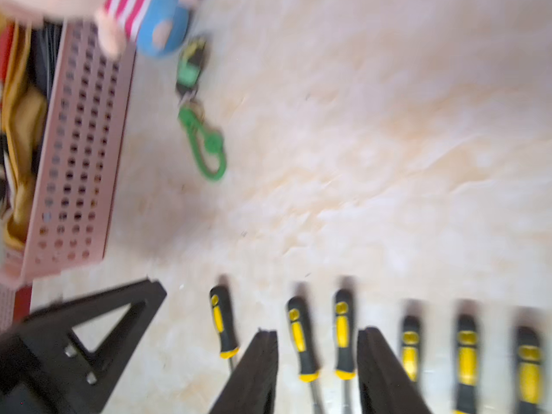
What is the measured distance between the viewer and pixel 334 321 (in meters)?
0.229

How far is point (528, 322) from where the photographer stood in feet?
0.566

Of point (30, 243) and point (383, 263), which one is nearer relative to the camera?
point (383, 263)

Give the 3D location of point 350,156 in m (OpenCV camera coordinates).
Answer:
(0.065, -0.041, 0.243)

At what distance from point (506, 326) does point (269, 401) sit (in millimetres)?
177

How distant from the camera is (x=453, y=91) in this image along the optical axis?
201 millimetres

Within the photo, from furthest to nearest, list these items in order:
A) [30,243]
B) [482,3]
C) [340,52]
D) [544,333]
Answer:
[30,243] → [340,52] → [482,3] → [544,333]

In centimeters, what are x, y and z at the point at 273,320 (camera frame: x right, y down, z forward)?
(0.0, 9.6, 27.5)

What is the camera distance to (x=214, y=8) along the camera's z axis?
1.106ft

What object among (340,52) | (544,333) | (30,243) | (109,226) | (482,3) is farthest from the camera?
(109,226)

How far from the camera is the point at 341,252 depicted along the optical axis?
9.57 inches

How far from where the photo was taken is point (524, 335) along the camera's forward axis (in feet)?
0.538

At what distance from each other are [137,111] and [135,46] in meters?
0.084

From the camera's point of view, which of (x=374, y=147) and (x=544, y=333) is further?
(x=374, y=147)

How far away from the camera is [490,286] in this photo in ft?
0.606

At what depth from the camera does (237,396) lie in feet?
0.252

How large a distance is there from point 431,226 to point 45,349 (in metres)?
0.256

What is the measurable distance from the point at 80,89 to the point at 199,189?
7.11 inches

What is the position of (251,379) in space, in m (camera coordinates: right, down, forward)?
(-0.006, 0.043, 0.082)

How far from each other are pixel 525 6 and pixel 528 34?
0.066ft

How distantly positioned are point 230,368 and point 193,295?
0.256 feet

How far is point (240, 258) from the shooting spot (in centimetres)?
29.9

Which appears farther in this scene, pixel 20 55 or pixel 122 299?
pixel 20 55
